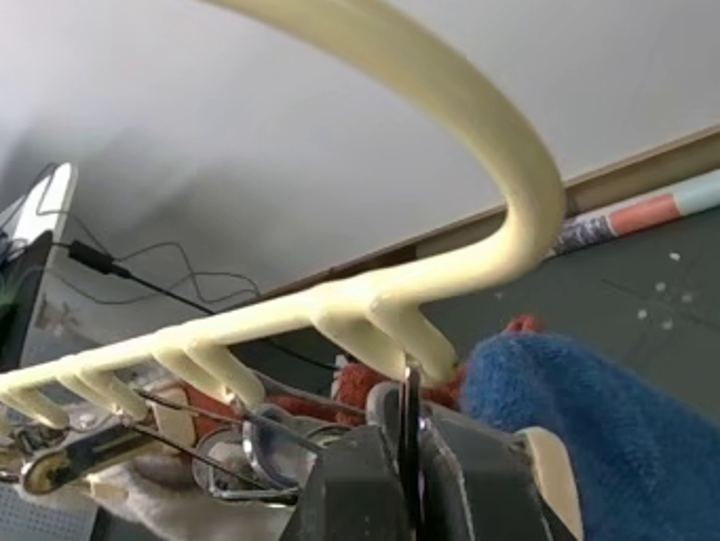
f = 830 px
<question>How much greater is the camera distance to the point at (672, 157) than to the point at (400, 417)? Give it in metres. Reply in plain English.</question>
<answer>Something like 1.088 m.</answer>
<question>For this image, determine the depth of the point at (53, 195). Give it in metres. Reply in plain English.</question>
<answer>Close to 1.121 m.</answer>
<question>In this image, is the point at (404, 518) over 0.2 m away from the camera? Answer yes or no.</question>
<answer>no</answer>
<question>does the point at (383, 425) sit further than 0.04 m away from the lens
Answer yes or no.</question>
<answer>yes</answer>
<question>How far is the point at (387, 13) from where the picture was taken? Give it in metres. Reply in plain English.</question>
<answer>0.069 m.</answer>
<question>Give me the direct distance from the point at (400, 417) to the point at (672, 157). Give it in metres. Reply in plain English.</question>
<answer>My estimate is 1.182 m.</answer>
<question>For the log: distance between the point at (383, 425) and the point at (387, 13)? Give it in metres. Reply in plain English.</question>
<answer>Roughly 0.046 m in a straight line.</answer>
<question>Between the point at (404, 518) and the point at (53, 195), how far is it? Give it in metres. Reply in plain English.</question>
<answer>About 1.136 m.</answer>
